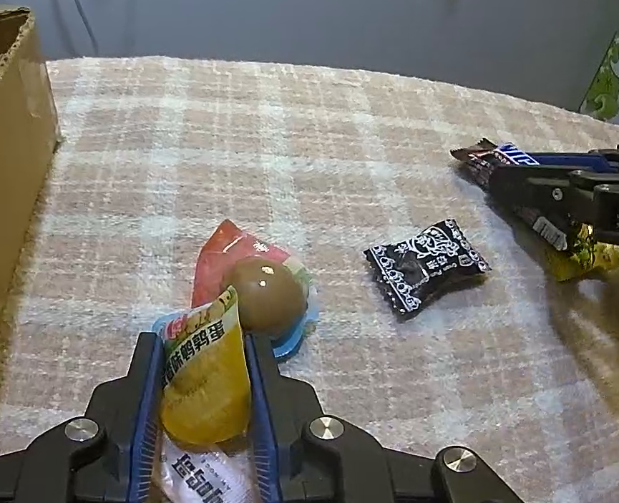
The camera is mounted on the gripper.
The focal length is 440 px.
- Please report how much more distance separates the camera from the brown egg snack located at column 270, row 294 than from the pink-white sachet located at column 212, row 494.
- 1.1 inches
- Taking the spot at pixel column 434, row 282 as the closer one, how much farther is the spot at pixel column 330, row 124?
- 2.2 inches
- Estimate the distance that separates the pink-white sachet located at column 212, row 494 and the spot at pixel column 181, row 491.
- 0.3 inches
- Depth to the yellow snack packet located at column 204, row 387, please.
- 4.1 inches
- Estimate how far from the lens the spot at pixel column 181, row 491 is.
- 4.0 inches
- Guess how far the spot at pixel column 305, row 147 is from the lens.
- 7.9 inches
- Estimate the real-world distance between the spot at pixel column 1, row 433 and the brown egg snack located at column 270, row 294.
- 3.6 inches
